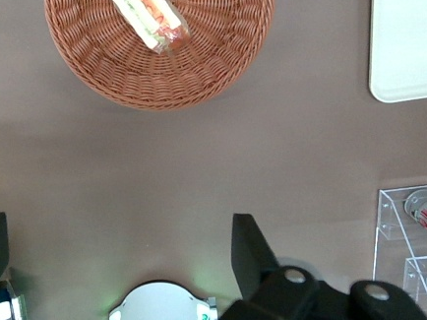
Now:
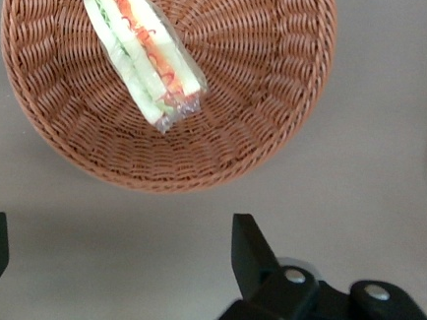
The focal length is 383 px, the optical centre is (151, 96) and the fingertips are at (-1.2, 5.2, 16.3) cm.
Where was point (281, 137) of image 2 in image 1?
[244, 63]
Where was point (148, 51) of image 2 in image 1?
[145, 4]
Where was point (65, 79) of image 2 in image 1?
[88, 34]
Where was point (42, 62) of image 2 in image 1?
[72, 22]
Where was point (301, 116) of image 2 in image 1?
[256, 47]
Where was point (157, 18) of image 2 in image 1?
out of view
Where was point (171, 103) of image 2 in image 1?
[163, 34]
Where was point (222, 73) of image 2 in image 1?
[200, 21]
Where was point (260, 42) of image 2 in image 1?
out of view
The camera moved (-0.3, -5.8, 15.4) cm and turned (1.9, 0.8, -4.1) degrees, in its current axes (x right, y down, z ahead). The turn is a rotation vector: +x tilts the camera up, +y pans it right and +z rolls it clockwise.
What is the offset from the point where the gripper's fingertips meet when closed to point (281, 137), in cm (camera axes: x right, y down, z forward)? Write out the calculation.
In image 1: (244, 63)
Lens distortion: small
Corrected for the turn = (244, 63) rotated by (-1.9, -0.8, 4.1) degrees = (240, 82)
Parallax in y = 82 - 137 = -55 px
Pixels from centre = 82 - 96 = -14 px
Depth = (focal length * move down - pixels from centre * move ahead) / parallax = (383 * (-5.8) - (-14) * 15.4) / (-55) = (-2221.4 - (-215.6)) / (-55) = -2005.8 / (-55) = 36.5 cm
Right of the camera = (x - centre x) * depth / focal length = (281 - 151) * 36.5 / 383 = 12.4 cm
Down from the camera = (y - centre y) * depth / focal length = (137 - 96) * 36.5 / 383 = 3.9 cm
From the fingertips = (right, down, depth) - fingertips = (12.4, 3.9, 36.5) - (-1.2, 5.2, 16.3) = (13.6, -1.3, 20.2) cm
Is that point where the fingertips would close? no
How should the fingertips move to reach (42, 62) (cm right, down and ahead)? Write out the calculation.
In image 1: (72, 22)
Lens distortion: small
Corrected for the turn = (72, 22) rotated by (-1.9, -0.8, 4.1) degrees = (72, 29)
Parallax in y = 29 - 62 = -33 px
Pixels from centre = 29 - 96 = -67 px
Depth = (focal length * move down - pixels from centre * move ahead) / parallax = (383 * (-5.8) - (-67) * 15.4) / (-33) = (-2221.4 - (-1031.8)) / (-33) = -1189.6 / (-33) = 36.0 cm
Right of the camera = (x - centre x) * depth / focal length = (42 - 151) * 36.0 / 383 = -10.2 cm
Down from the camera = (y - centre y) * depth / focal length = (62 - 96) * 36.0 / 383 = -3.2 cm
From the fingertips = (right, down, depth) - fingertips = (-10.2, -3.2, 36.0) - (-1.2, 5.2, 16.3) = (-9.0, -8.4, 19.7) cm
Is that point where the fingertips would close? no
